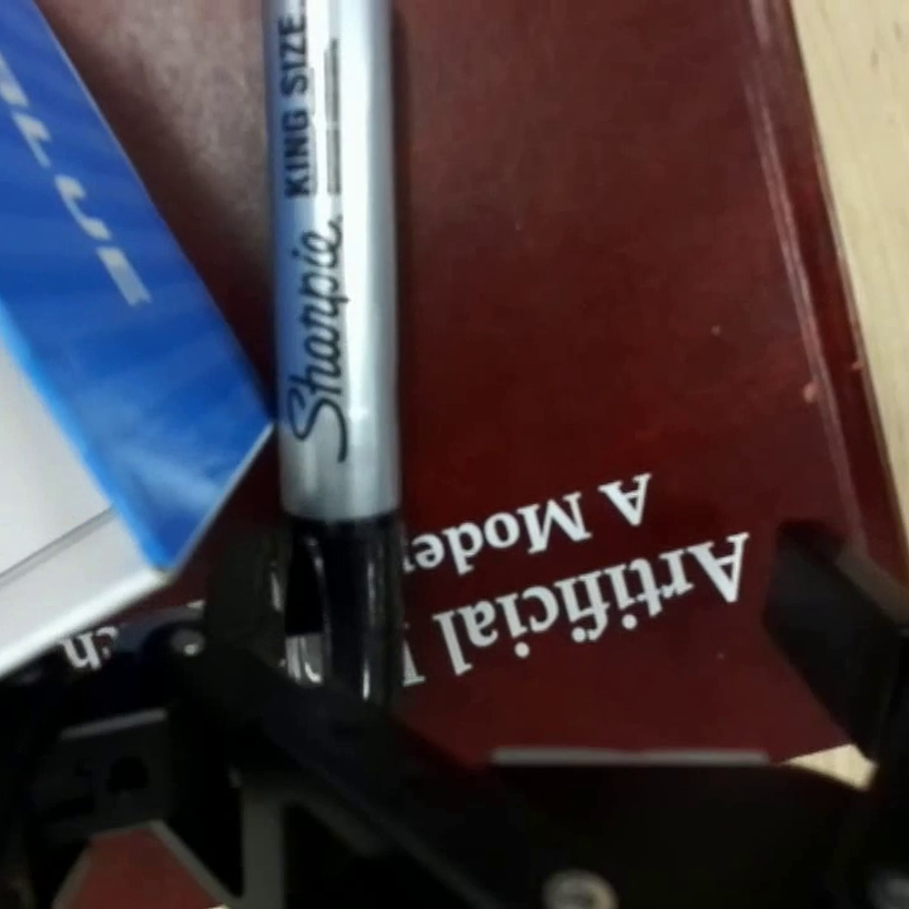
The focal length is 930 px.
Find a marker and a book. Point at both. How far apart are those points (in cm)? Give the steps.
Marker: pixel (336, 264), depth ≈ 15.4 cm
Book: pixel (599, 278), depth ≈ 16.6 cm
Offset across the image ≈ 4.7 cm
Depth offset = 16.6 - 15.4 = 1.2 cm
Distance = sqrt(offset across the image^2 + depth offset^2) = sqrt(4.7^2 + 1.2^2) = 4.9 cm
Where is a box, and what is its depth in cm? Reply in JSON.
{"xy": [53, 239], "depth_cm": 10.7}
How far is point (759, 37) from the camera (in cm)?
15.6
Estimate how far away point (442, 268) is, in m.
0.168
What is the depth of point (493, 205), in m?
0.165
